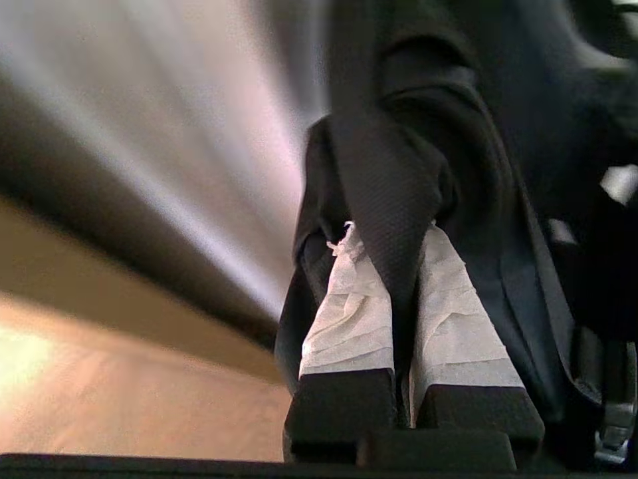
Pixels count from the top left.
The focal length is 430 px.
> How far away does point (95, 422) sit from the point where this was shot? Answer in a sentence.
In this image, the depth of point (95, 422) is roughly 33.1 in.
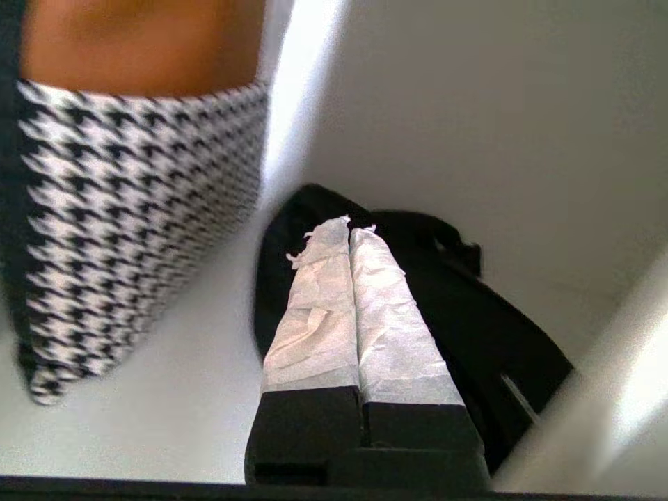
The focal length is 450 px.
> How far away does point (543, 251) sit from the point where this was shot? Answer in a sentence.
In this image, the depth of point (543, 251) is roughly 27.1 in.
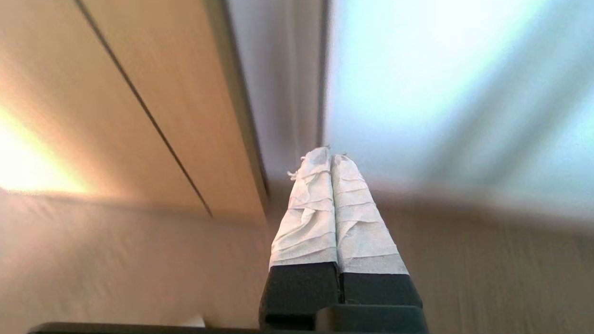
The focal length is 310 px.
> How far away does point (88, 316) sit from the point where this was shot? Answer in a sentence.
In this image, the depth of point (88, 316) is roughly 29.1 in.
